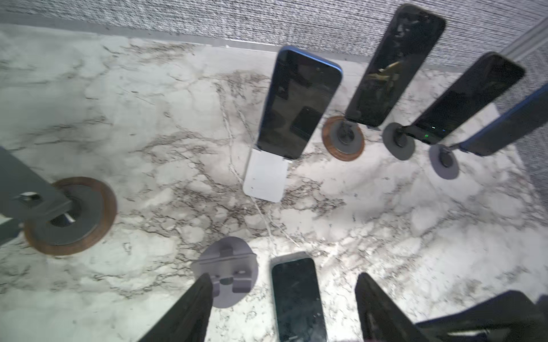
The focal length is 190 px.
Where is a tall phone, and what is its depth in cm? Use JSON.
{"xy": [307, 77], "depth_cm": 20.2}
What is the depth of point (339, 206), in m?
0.346
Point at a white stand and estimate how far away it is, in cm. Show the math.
Position in the image: (267, 166)
Edges: (246, 170), (285, 180)
Size in pixels = sqrt((285 - 246)**2 + (180 - 170)**2) = 40 px
Real size ~ 6.8 cm
Distance = focal length * real size / size in pixels = 190 * 6.8 / 40 = 32.3 cm
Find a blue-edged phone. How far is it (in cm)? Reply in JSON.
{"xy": [484, 138], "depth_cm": 36.0}
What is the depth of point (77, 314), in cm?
22.5
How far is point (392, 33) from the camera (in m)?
0.241
